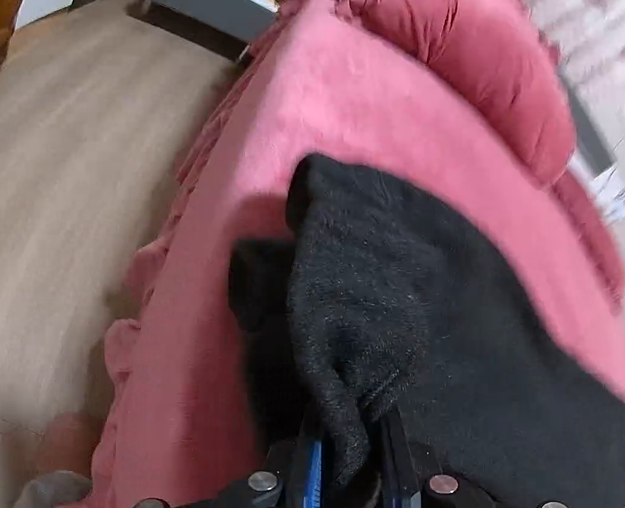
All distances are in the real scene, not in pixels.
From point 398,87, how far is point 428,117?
0.073m

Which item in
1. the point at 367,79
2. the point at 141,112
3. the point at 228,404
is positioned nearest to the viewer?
the point at 228,404

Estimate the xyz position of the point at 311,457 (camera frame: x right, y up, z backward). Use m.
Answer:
(-0.001, -0.048, -0.079)

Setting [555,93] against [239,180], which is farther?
[555,93]

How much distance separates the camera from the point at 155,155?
0.849 metres

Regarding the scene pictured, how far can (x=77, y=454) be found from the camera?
38.8cm

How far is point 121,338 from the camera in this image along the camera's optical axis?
35.7 centimetres

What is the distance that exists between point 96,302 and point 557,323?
764mm

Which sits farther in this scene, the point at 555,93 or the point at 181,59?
the point at 181,59

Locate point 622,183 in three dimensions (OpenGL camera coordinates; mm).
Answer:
(2080, 591, -1857)

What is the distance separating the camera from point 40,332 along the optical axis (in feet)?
1.618

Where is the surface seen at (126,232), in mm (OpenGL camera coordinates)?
(-382, 54, -694)

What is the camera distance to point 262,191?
0.262m

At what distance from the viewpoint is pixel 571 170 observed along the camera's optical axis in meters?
1.344

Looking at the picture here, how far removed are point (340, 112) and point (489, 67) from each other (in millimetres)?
663

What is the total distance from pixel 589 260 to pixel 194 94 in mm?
1525

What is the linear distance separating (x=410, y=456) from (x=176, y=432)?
12.2cm

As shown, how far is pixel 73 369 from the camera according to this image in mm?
499

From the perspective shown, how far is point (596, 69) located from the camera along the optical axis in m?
1.359

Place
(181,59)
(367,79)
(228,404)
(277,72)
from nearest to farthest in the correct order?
(228,404) → (277,72) → (367,79) → (181,59)

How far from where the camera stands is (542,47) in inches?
36.91

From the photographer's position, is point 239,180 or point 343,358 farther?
point 239,180

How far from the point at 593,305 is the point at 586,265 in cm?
28.2
